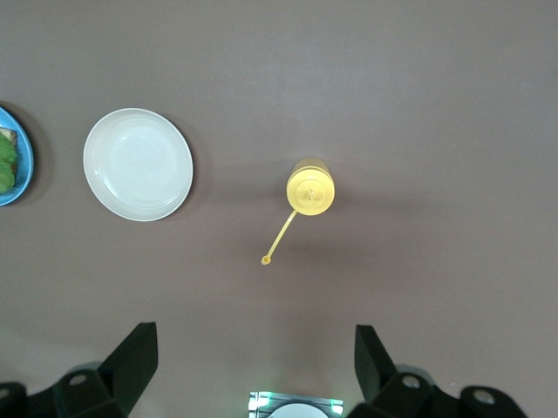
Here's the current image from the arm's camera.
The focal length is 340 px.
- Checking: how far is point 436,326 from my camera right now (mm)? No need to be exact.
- 645 mm
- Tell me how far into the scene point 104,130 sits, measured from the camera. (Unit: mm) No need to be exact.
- 583 mm
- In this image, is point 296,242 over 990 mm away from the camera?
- no
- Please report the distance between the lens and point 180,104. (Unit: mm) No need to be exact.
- 581 mm
